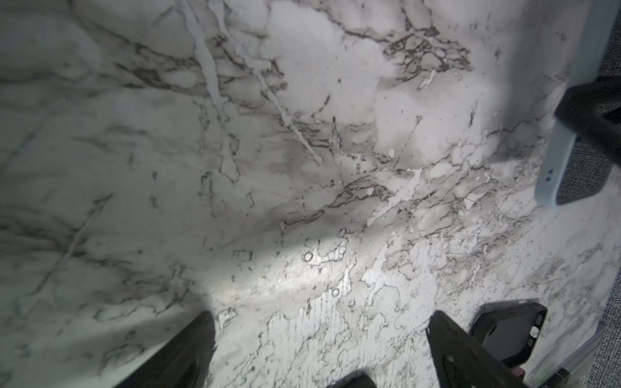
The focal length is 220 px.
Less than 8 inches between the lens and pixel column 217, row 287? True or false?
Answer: True
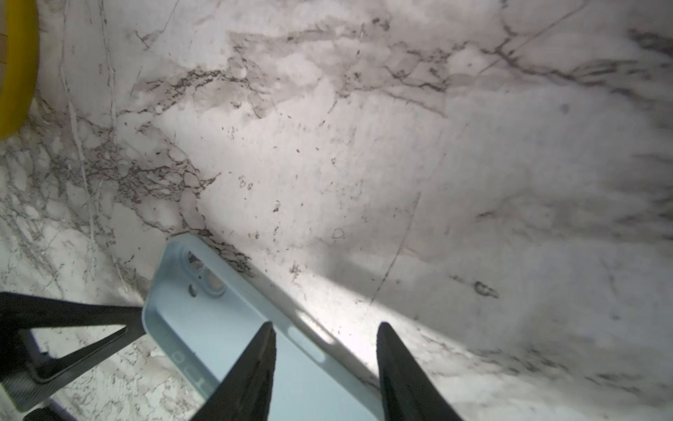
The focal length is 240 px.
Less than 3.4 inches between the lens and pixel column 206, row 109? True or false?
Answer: False
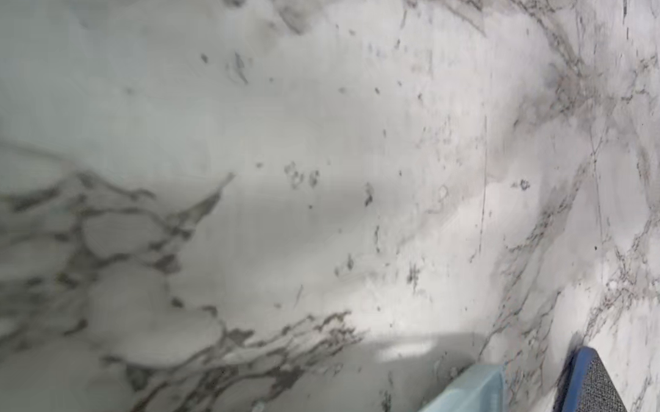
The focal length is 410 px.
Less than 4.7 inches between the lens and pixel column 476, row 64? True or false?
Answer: False
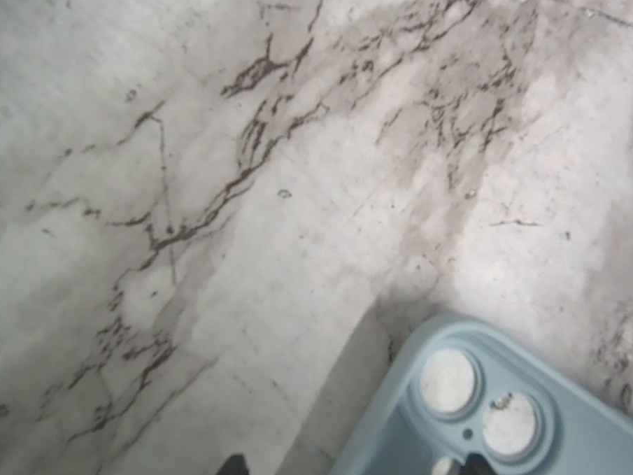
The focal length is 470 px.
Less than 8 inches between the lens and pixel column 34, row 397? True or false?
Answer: True
